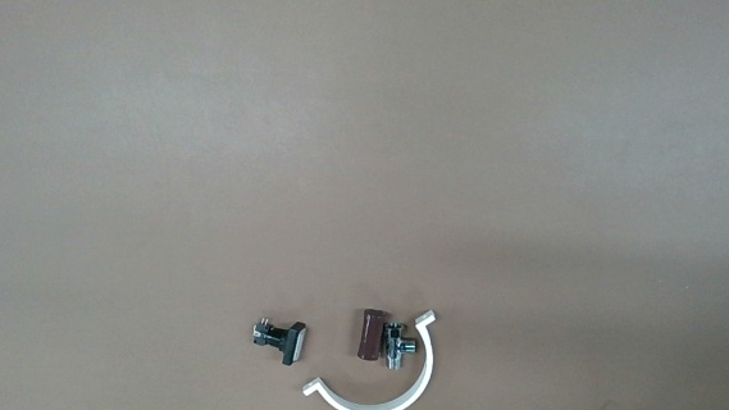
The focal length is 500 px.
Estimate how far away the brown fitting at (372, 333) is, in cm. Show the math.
Actual span ≈ 6.6 cm
Edges: (368, 360), (377, 310)
Span in pixels = sqrt((377 - 368)^2 + (360 - 310)^2) = 51 px
Depth = focal length * actual span / span in pixels = 500 * 6.6 / 51 = 64.7 cm
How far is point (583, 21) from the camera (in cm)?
56.8
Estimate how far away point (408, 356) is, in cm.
65.8
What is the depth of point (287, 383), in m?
0.673
